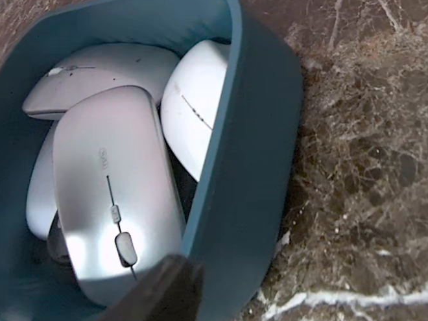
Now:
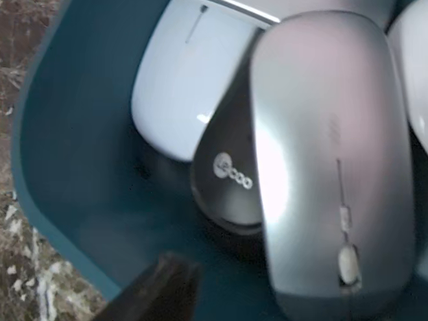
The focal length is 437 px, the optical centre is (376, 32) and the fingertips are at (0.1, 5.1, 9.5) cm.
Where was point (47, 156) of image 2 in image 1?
out of view
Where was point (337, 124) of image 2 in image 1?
[104, 153]
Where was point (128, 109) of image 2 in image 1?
[24, 219]
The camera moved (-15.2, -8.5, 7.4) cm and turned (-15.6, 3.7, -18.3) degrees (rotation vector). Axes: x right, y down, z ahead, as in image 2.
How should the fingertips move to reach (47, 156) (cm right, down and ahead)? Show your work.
Match in image 1: out of view, so can't triangulate
Estimated depth ~ 18.7 cm
Right of the camera ~ -14.2 cm
Down from the camera ~ 5.0 cm
Offset = (right, down, depth) - fingertips = (-14.2, 5.0, 18.7) - (0.1, 5.1, 9.5) = (-14.3, -0.1, 9.2) cm
Would the fingertips close on that exact spot? no
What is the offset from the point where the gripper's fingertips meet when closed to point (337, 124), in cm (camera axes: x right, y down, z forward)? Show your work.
Match in image 1: (104, 153)
Lens distortion: small
Without the rotation = (104, 153) rotated by (15.6, -3.7, 18.3) degrees = (60, -63)
Disparity in x = 60 - 337 = -277 px
Pixels from centre = 60 - 376 = -316 px
Depth = (focal length * move right - pixels from centre * move ahead) / disparity = (437 * (-15.2) - (-316) * 7.4) / (-277) = (-6642.4 - (-2338.4)) / (-277) = -4304 / (-277) = 15.5 cm
Right of the camera ~ -1.4 cm
Down from the camera ~ 3.1 cm
Offset = (right, down, depth) - fingertips = (-1.4, 3.1, 15.5) - (0.1, 5.1, 9.5) = (-1.5, -2.0, 6.0) cm
Would the fingertips close on that exact spot? no
